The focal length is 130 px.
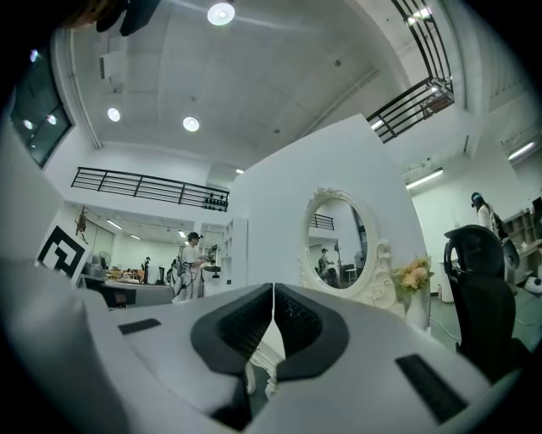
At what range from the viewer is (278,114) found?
352.5cm

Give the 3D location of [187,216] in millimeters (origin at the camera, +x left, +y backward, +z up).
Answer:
(2471, -3267, 89)

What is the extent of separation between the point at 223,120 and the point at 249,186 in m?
3.130

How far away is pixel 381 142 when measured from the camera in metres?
0.529

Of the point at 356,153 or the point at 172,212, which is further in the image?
the point at 172,212

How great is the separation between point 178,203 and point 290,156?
11.658ft

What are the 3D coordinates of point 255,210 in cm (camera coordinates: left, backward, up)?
(27.6, -190.1, 13.5)

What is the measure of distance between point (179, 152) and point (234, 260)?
4.612 metres

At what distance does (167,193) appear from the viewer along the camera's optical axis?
128.05 inches

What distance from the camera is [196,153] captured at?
3986 millimetres

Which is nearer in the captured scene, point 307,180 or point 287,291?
point 287,291

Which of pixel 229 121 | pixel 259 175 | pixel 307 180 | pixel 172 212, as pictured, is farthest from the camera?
pixel 229 121

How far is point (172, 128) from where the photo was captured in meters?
3.094

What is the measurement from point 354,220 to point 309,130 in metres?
4.863

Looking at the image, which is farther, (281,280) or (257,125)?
(257,125)

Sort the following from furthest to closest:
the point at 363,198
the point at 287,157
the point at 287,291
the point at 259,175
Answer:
the point at 259,175, the point at 287,157, the point at 363,198, the point at 287,291

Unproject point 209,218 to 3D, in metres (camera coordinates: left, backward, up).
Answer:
(1.876, -3.511, 0.040)

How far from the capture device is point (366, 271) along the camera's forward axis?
51.3 centimetres

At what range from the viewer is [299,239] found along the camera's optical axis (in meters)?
0.985

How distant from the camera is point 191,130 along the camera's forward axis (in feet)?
10.621

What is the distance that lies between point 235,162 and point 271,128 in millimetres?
1858

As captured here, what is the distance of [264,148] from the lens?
474.3 cm

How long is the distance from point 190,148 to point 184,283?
4418 mm
